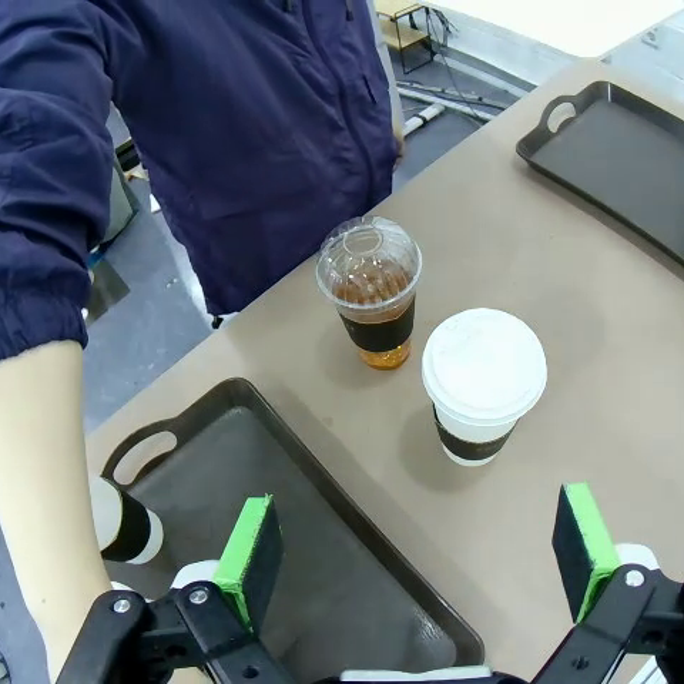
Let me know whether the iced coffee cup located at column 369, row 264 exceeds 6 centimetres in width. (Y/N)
Y
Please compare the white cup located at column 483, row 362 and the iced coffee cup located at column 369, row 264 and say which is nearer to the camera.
the white cup
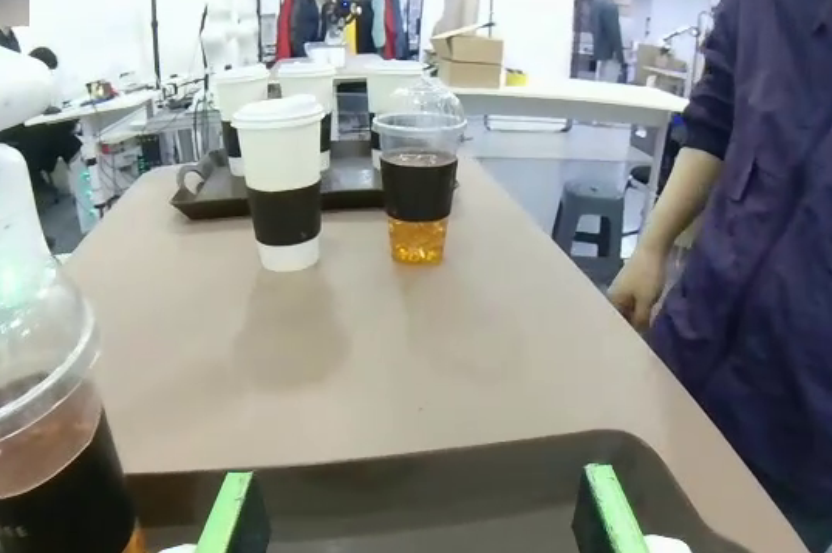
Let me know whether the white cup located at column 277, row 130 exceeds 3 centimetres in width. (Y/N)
Y
